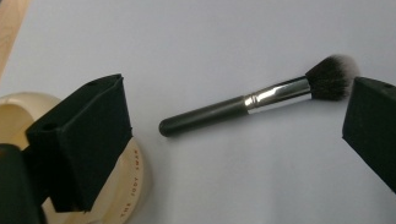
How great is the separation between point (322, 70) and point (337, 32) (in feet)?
0.183

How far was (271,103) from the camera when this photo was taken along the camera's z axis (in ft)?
0.671

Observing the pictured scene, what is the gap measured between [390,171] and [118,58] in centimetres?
28.0

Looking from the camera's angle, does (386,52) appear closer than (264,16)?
Yes

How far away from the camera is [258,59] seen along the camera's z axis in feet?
0.782

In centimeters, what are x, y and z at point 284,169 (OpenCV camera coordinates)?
(6.7, 4.4, 19.8)

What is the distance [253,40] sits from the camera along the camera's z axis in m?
0.247

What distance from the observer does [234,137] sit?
8.73 inches

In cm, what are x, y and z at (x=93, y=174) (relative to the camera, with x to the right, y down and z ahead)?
(-3.0, 1.8, 8.1)

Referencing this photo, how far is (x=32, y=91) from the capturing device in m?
0.333

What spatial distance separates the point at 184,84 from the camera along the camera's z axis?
0.848 ft

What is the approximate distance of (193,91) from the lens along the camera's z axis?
0.252m

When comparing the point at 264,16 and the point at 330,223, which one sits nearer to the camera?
the point at 330,223

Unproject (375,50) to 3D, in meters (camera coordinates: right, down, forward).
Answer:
(0.144, -0.050, 0.202)

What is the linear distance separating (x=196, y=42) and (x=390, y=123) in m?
0.217

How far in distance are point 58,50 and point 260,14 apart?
0.248 metres

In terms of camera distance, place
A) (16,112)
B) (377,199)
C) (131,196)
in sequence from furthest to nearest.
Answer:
(131,196) > (16,112) > (377,199)

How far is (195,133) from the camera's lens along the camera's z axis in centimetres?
23.6

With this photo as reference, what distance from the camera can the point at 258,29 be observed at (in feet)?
0.816

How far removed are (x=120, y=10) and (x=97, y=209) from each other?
237 mm

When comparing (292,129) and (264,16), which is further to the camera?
(264,16)

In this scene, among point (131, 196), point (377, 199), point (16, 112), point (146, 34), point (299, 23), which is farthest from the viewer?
point (146, 34)

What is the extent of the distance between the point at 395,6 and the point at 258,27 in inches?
4.57
